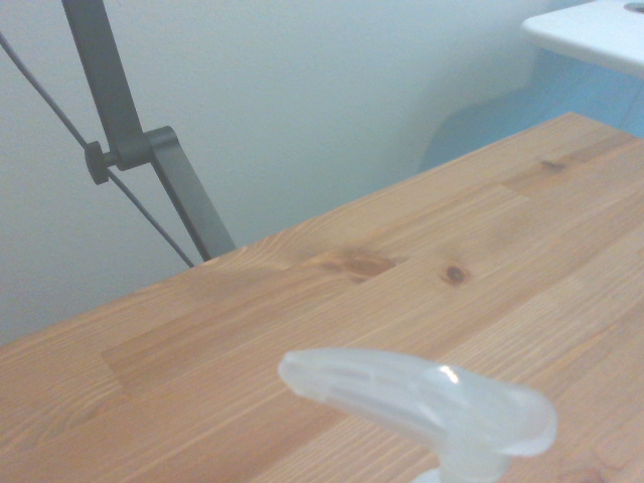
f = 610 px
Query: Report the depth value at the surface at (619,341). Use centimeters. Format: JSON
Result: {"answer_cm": 37.7}
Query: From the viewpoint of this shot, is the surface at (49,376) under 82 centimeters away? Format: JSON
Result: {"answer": true}
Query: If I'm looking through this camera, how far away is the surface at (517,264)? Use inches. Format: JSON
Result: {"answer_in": 17.4}
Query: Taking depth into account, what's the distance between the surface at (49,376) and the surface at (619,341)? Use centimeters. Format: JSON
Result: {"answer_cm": 34.0}
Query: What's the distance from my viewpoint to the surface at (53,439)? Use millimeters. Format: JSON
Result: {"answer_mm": 319}
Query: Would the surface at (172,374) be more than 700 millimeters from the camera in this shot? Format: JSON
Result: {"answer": false}
